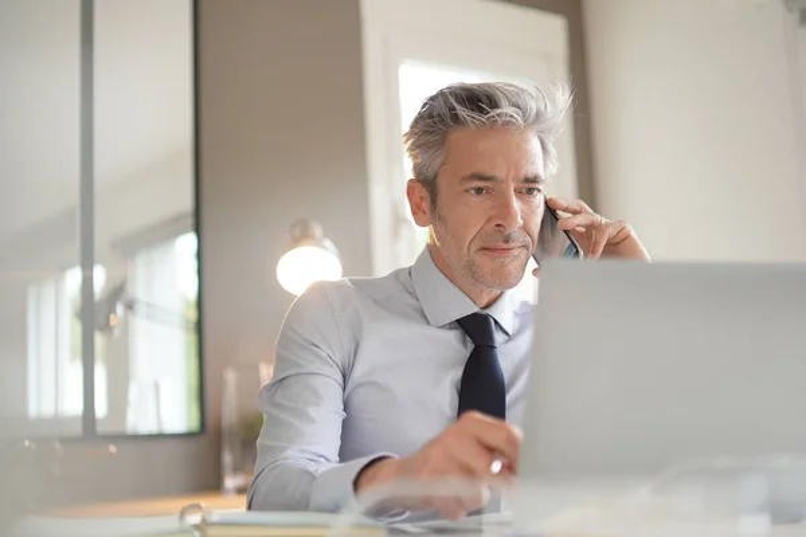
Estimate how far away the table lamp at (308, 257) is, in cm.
235.7
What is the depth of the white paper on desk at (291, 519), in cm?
88.1
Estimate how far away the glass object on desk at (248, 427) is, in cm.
243.6
